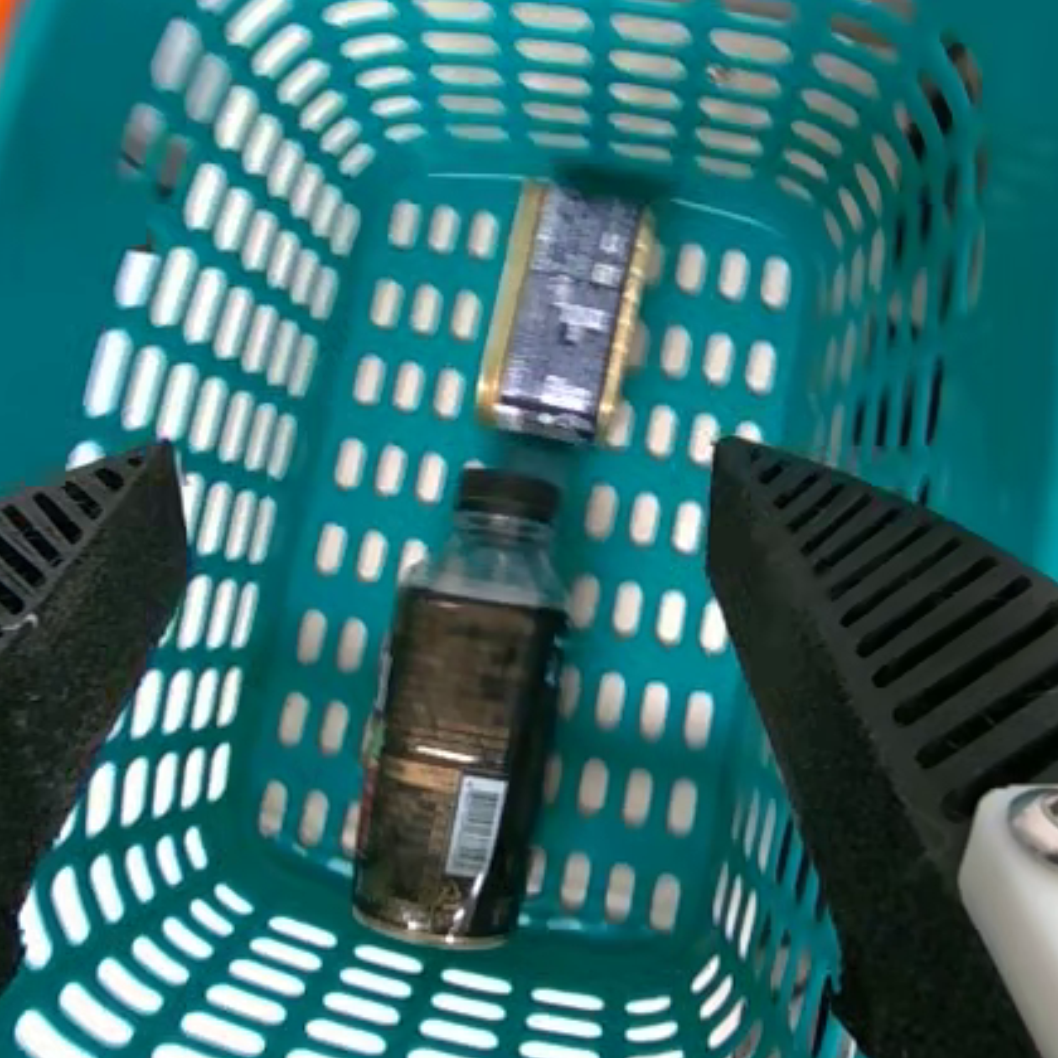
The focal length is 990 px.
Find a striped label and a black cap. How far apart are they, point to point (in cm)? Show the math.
Striped label: pixel (474, 827), depth ≈ 33.0 cm
Black cap: pixel (512, 497), depth ≈ 36.1 cm
Gap across the image ≈ 11.1 cm
Depth gap = 36.1 - 33.0 = 3.1 cm
Straight-line distance = sqrt(gap across the image^2 + depth gap^2) = sqrt(11.1^2 + 3.1^2) = 11.5 cm
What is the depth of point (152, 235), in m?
0.296
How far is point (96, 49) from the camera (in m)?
0.260
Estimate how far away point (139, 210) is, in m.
0.289
